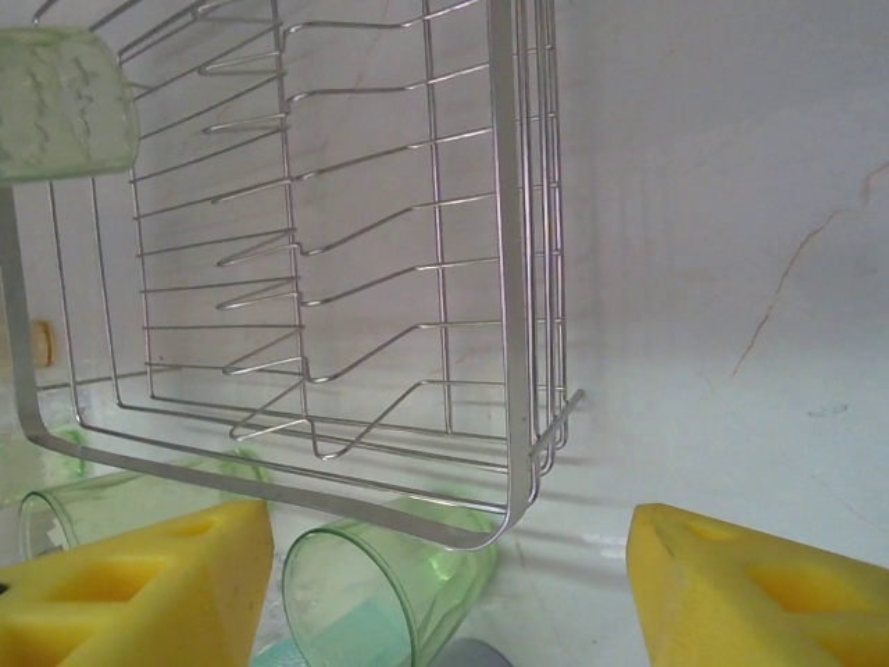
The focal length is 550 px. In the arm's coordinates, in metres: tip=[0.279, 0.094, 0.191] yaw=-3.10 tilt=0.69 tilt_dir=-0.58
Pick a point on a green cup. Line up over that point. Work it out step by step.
Green cup: pixel (375, 596)
Where the gripper would land: (672, 379)
Gap right in the image ≈ -0.110 m
Gap up in the image ≈ -0.102 m
Image right, in the arm's axes = (cos(yaw), sin(yaw)) = (cos(-3.10), sin(-3.10)) = (-0.999, -0.042)
Image up, in the arm's axes = (-sin(yaw), cos(yaw)) = (0.042, -0.999)
Move = gap right × image right + gap up × image up = -0.110 × (-0.999, -0.042) + (-0.102) × (0.042, -0.999) = (0.106, 0.107) m
Goal = tip + move = (0.279, 0.094) + (0.106, 0.107) = (0.385, 0.201) m
Length of the move = √(0.106² + 0.107²) = 0.151 m
Lined up before the move (within 0.02 m)? 0.151 ≥ 0.02, so no
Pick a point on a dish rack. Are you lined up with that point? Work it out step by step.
Dish rack: pixel (316, 284)
Where the gripper would land: (672, 379)
Gap right in the image ≈ -0.224 m
Gap up in the image ≈ 0.042 m
Image right, in the arm's axes = (cos(yaw), sin(yaw)) = (cos(-3.10), sin(-3.10)) = (-0.999, -0.042)
Image up, in the arm's axes = (-sin(yaw), cos(yaw)) = (0.042, -0.999)
Move = gap right × image right + gap up × image up = -0.224 × (-0.999, -0.042) + 0.042 × (0.042, -0.999) = (0.226, -0.033) m
Goal = tip + move = (0.279, 0.094) + (0.226, -0.033) = (0.505, 0.061) m
Length of the move = √(0.226² + (-0.033)²) = 0.228 m
Lined up (within 0.02 m)? 0.228 ≥ 0.02, so no
